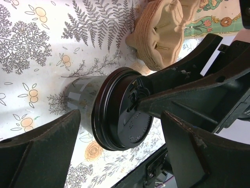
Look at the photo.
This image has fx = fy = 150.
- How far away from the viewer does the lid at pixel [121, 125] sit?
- Somewhere near 0.147 meters.
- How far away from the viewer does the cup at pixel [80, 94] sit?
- Somewhere near 0.188 meters.
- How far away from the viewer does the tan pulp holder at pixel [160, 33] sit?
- Somewhere near 0.301 meters.
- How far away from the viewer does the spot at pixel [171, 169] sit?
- Somewhere near 0.461 meters.
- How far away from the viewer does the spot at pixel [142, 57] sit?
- Somewhere near 0.254 meters.
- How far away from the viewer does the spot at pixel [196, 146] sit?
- Somewhere near 0.079 meters.
